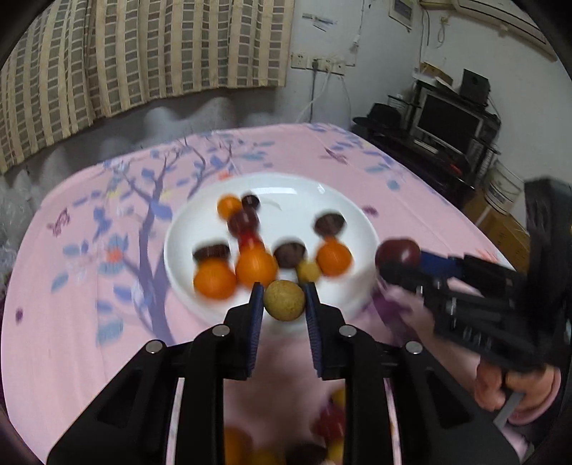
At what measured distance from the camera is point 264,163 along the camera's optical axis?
1.387 feet

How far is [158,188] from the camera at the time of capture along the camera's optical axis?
0.334 meters

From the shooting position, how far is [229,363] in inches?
2.46

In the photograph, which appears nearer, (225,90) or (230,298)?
(230,298)

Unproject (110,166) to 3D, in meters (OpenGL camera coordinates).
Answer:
(-0.403, 0.160, -0.380)

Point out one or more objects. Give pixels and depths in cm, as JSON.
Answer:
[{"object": "plum", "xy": [398, 250], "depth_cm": 15.6}, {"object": "monitor", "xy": [450, 122], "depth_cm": 93.4}, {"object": "white plate", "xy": [296, 193], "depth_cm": 33.7}, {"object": "small tan round fruit", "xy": [284, 299], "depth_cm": 10.9}]

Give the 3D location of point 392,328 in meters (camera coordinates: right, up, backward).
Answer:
(0.118, -0.101, -0.202)

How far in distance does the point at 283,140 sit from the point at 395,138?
30.20 inches

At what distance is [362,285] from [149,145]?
96.1 cm

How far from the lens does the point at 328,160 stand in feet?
1.519

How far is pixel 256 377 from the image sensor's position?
163mm

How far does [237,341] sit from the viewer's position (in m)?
0.073

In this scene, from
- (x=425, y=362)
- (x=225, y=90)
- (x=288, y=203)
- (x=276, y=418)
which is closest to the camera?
(x=425, y=362)

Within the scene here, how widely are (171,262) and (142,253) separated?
73mm

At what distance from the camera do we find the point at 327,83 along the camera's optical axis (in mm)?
952

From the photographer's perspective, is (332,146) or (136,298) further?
(332,146)

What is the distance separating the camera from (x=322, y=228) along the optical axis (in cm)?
28.0

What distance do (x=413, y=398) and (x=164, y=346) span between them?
8.1cm
